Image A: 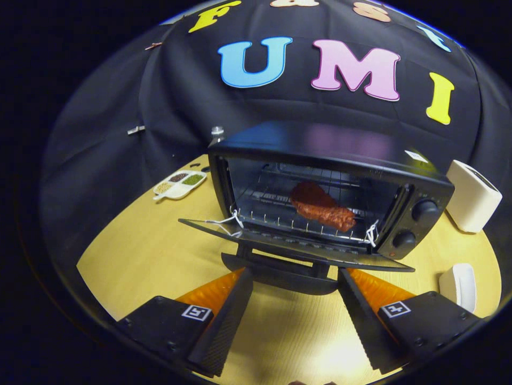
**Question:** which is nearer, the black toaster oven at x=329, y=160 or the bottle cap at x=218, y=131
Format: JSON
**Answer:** {"value": "black toaster oven"}

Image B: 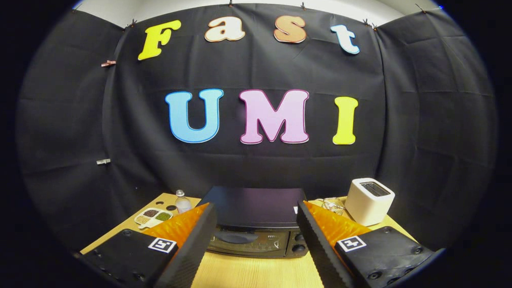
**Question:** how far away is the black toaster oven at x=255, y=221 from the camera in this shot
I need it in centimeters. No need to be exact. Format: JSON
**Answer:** {"value_cm": 37}

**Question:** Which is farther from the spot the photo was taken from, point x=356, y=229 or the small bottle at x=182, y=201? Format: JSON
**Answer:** {"value": "small bottle at x=182, y=201"}

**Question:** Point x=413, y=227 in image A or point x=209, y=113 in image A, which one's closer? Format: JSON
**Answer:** {"value": "point x=413, y=227 in image A"}

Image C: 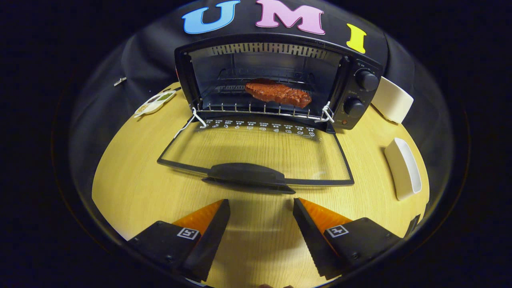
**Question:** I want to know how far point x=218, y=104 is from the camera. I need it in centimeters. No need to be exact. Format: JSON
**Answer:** {"value_cm": 24}

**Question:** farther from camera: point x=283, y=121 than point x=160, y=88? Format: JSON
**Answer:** {"value": false}

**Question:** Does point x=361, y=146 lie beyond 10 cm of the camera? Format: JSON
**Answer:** {"value": true}

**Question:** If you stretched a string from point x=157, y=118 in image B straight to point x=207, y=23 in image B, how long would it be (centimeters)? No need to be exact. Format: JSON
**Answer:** {"value_cm": 75}

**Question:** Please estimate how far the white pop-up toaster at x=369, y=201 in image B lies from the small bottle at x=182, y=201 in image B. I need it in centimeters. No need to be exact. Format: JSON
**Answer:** {"value_cm": 67}

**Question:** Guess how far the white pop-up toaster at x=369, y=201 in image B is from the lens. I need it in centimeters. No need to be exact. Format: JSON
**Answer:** {"value_cm": 47}

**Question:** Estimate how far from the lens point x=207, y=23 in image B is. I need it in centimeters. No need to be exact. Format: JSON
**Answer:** {"value_cm": 75}

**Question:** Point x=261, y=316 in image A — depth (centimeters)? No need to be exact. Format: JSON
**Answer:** {"value_cm": 18}

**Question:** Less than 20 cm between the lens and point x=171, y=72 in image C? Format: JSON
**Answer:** {"value": false}

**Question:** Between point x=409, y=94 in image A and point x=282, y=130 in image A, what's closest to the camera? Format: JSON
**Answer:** {"value": "point x=282, y=130 in image A"}

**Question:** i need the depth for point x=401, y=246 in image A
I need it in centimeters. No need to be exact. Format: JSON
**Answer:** {"value_cm": 17}

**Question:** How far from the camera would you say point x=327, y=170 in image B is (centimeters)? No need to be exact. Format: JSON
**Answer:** {"value_cm": 88}

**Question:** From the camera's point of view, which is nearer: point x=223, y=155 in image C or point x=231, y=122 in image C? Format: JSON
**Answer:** {"value": "point x=223, y=155 in image C"}

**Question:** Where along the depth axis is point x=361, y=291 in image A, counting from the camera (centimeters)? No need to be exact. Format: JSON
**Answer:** {"value_cm": 8}

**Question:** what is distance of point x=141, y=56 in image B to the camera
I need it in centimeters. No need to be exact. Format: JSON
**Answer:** {"value_cm": 76}

